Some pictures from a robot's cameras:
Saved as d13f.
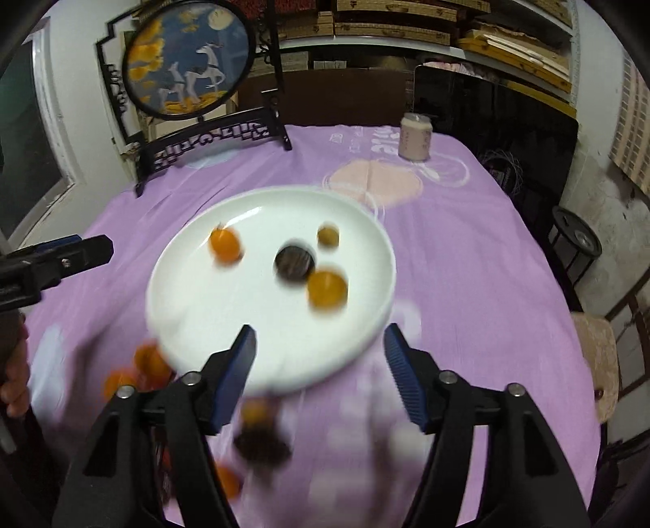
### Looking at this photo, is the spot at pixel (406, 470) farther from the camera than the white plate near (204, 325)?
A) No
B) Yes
A)

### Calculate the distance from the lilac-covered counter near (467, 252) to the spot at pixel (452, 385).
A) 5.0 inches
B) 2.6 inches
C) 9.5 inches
C)

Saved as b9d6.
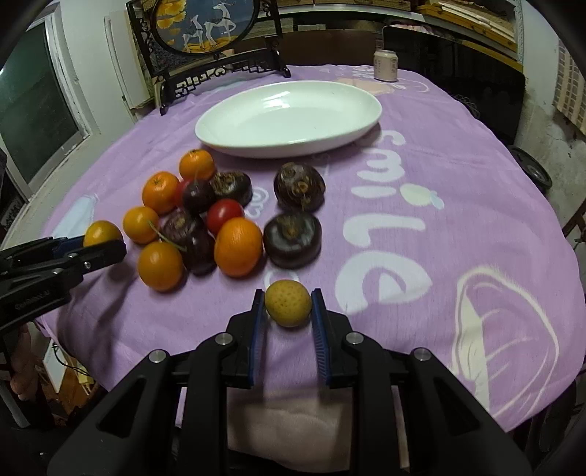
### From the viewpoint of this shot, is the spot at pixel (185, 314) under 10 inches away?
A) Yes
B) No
A)

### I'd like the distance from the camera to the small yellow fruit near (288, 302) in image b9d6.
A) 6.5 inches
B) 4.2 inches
B)

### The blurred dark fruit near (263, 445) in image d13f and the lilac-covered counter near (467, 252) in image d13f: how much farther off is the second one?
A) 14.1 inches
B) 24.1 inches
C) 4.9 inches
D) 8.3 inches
C)

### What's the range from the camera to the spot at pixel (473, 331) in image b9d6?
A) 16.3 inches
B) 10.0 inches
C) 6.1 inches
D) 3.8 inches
D)

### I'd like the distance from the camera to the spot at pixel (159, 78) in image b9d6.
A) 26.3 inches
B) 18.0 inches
B)

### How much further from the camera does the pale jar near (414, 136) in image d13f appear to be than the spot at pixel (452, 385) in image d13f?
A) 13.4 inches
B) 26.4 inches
A)

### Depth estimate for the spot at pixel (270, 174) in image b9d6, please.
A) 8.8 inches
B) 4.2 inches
A)

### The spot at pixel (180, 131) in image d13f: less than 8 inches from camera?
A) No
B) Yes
A)

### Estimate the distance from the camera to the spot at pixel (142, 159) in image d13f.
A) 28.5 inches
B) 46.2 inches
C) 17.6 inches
C)

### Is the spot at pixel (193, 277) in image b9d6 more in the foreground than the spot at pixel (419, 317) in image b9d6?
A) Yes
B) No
B)

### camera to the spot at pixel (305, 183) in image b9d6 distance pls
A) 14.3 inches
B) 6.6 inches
B)

